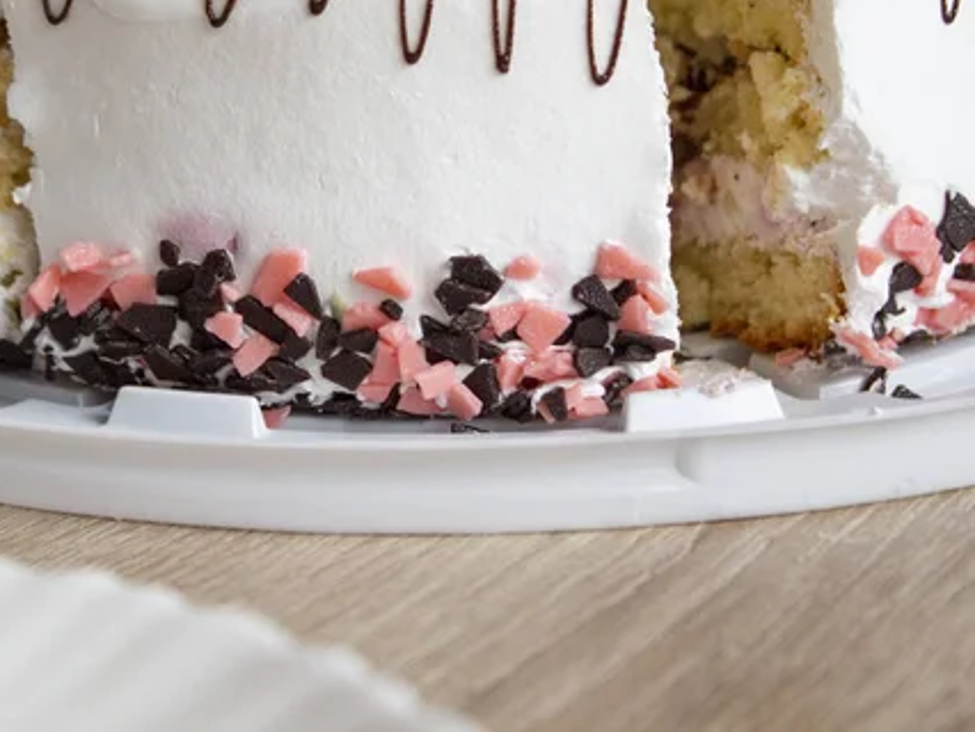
What's the camera's distance to point (223, 44)? Measure in mm. Tell me briefly.
435 mm.
Measure how far point (223, 44) and the cake slice at pixel (351, 161) are from each other. Measure in mm. Tell me briefly.
About 29 mm, straight-line.
From point (905, 488), how far is point (902, 332)? Measure in mm. Tell me briefly.
54 mm or so.
How far does point (905, 488) lie from the point of view of this shot? Measure in mm. Answer in a sentence.
It's about 416 mm away.
The cake slice at pixel (351, 161) — depth? Measure in mm. Tell me briefly.
431 mm, roughly.
